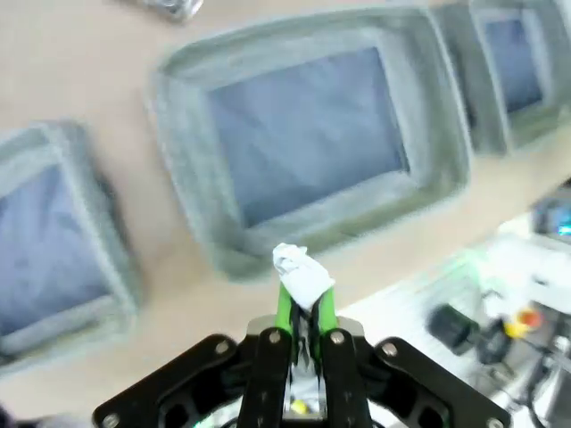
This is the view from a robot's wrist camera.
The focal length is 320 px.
Depth reading at the surface at (x=343, y=127) (centimetres)?
Answer: 35.0 cm
how far away is the surface at (x=362, y=111) from the camera in this shot
Give it in centimetres.
Answer: 35.1 cm
Are the camera and the surface at (x=184, y=294) separated by more than 70 cm? Yes or no?
Answer: no
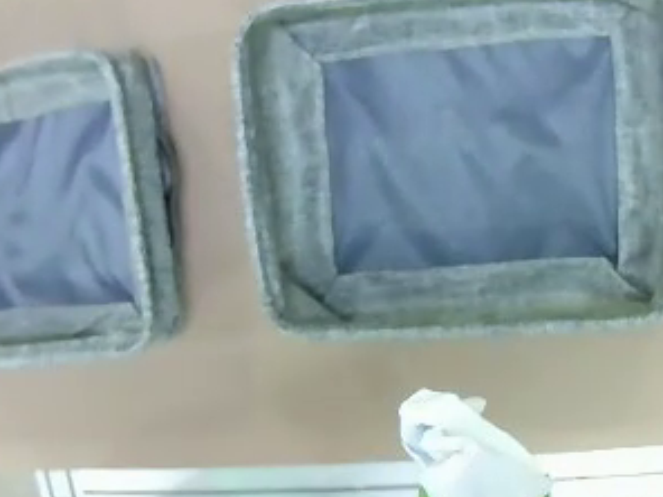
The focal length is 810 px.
Depth reading at the surface at (x=536, y=95) (centimetres)?
Answer: 55.2 cm
how far away is the surface at (x=368, y=204) from the camera in this shot
Give it in centimetres.
Answer: 59.0 cm
Are the camera and the surface at (x=189, y=92) separated by more than 20 cm? Yes or no?
Answer: yes
